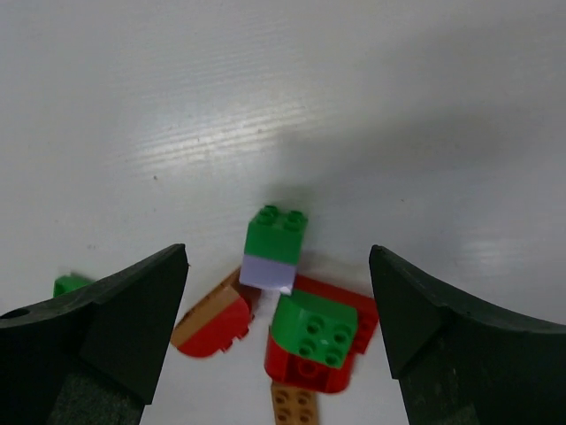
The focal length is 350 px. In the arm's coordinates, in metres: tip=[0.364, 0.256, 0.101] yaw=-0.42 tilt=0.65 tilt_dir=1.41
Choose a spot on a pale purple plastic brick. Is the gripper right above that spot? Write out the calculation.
Pale purple plastic brick: at (262, 274)
Spot straight below the gripper: (300, 220)
Offset right in the image ≈ -0.021 m
Offset up in the image ≈ -0.030 m
Image right, in the arm's axes = (cos(yaw), sin(yaw)) = (cos(-0.42), sin(-0.42)) = (0.913, -0.408)
Image up, in the arm's axes = (-sin(yaw), cos(yaw)) = (0.408, 0.913)
Move = offset right × image right + offset up × image up = -0.021 × (0.913, -0.408) + (-0.030) × (0.408, 0.913) = (-0.031, -0.019) m
Goal = tip + move = (0.364, 0.256) + (-0.031, -0.019) = (0.333, 0.237) m
Length of the move = √((-0.031)² + (-0.019)²) = 0.036 m
Lined up (within 0.02 m)? 0.036 ≥ 0.02, so no
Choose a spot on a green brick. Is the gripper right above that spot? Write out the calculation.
Green brick: at (313, 327)
Spot straight below the gripper: (300, 220)
Offset right in the image ≈ 0.011 m
Offset up in the image ≈ -0.059 m
Image right, in the arm's axes = (cos(yaw), sin(yaw)) = (cos(-0.42), sin(-0.42)) = (0.913, -0.408)
Image up, in the arm's axes = (-sin(yaw), cos(yaw)) = (0.408, 0.913)
Move = offset right × image right + offset up × image up = 0.011 × (0.913, -0.408) + (-0.059) × (0.408, 0.913) = (-0.014, -0.058) m
Goal = tip + move = (0.364, 0.256) + (-0.014, -0.058) = (0.350, 0.198) m
Length of the move = √((-0.014)² + (-0.058)²) = 0.060 m
Lined up (within 0.02 m)? 0.060 ≥ 0.02, so no
